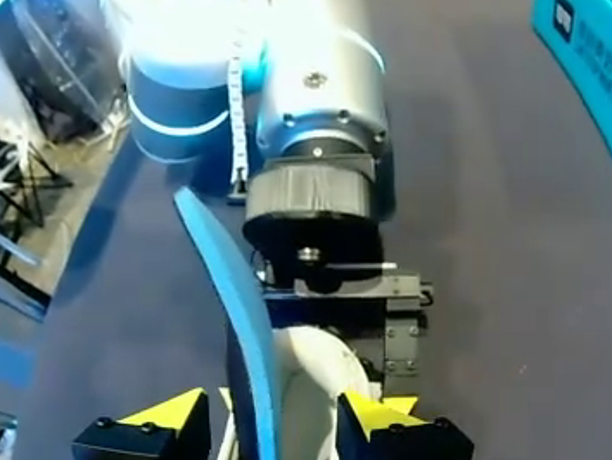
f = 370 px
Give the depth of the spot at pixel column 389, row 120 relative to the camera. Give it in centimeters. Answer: 37.3
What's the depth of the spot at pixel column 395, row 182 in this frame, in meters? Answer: 0.326
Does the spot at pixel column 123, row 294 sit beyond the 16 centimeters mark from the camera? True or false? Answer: true
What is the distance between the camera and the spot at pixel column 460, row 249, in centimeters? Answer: 27.3
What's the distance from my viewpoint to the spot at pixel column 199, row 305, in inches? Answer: 12.0
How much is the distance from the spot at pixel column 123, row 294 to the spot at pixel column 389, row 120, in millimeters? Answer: 334
